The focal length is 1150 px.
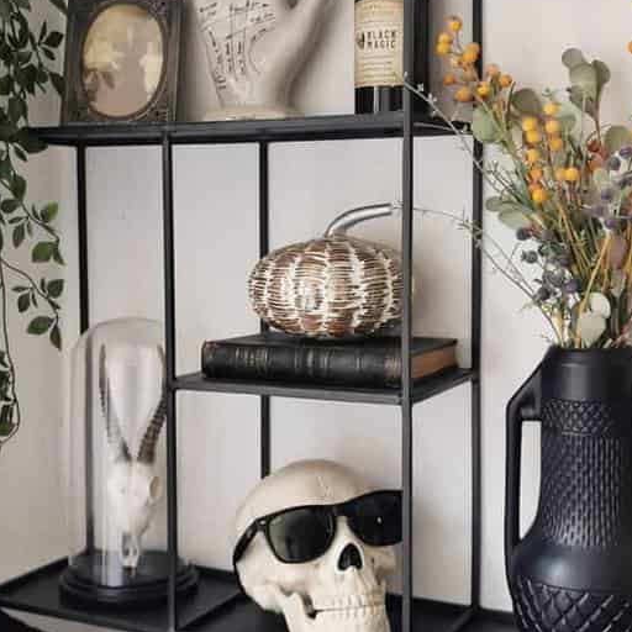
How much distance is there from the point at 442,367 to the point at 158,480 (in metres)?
0.40

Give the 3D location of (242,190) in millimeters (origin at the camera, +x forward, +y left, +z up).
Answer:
(1526, 98, 167)

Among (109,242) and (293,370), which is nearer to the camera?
(293,370)

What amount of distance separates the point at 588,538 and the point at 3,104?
93 cm

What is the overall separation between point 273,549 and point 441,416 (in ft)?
0.89

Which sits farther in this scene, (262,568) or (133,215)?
(133,215)

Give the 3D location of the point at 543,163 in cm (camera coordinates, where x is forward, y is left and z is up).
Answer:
(120, -24, 16)

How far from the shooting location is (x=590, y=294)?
3.85ft

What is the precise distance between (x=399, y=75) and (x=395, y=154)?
159 mm

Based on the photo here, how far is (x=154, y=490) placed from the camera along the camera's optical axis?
147cm

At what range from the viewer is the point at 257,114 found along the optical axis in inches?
53.9

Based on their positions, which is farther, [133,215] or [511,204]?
[133,215]

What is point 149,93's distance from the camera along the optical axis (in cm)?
147

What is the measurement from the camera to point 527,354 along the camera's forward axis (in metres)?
1.37

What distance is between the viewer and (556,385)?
46.7 inches

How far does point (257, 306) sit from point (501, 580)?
45cm

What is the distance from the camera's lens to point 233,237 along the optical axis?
1537 millimetres

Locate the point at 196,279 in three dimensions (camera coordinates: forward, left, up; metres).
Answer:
(1.57, 0.16, 0.05)

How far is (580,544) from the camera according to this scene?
1.17 metres

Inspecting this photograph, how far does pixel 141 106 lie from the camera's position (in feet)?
4.81

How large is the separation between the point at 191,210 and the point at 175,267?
0.28 feet
